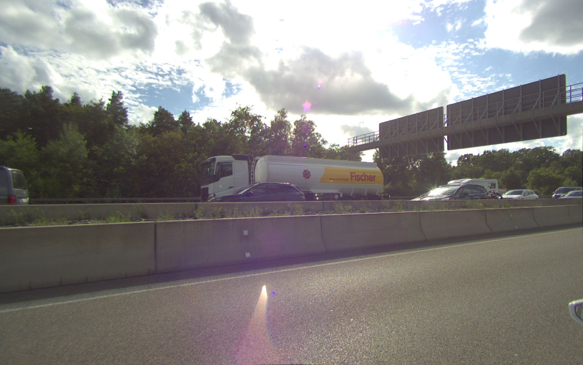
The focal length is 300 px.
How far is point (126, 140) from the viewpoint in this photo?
2988 centimetres

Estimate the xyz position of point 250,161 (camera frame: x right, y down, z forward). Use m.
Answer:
(-2.48, -1.29, 17.12)

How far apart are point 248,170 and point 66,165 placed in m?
21.5

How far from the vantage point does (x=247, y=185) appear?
16.9 m

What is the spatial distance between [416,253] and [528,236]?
5.13m

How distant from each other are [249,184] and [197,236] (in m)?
11.5

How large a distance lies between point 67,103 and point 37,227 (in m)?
64.1

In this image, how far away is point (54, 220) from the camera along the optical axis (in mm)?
5106

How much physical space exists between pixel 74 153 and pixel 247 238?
29.0 meters

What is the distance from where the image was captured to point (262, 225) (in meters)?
6.21

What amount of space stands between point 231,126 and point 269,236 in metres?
31.7

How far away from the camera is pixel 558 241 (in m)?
8.54

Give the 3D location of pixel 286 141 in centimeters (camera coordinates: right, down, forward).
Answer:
(-100, -596, 4282)

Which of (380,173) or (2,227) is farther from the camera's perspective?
(380,173)

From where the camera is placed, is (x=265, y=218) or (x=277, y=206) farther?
(x=277, y=206)

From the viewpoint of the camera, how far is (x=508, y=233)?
390 inches

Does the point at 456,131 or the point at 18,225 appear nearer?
the point at 18,225

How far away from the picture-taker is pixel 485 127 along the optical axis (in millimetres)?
25956

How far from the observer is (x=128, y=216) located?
19.5 ft

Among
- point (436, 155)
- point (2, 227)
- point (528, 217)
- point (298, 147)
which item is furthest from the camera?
point (436, 155)

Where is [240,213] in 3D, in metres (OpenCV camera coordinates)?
(-1.23, 0.65, 6.95)

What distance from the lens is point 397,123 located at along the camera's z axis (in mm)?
32430

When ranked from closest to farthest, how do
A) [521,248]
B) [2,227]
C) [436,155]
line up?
[2,227] → [521,248] → [436,155]
